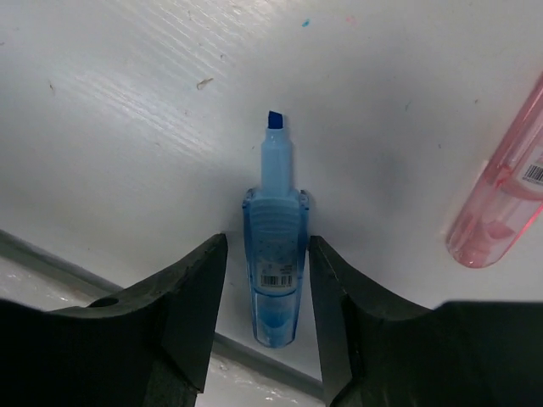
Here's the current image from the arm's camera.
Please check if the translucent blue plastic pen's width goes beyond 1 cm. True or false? True
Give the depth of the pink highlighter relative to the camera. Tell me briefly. Its depth is about 12.5 cm.
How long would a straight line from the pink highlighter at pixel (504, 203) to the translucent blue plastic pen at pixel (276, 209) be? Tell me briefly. Just about 8.7 cm.
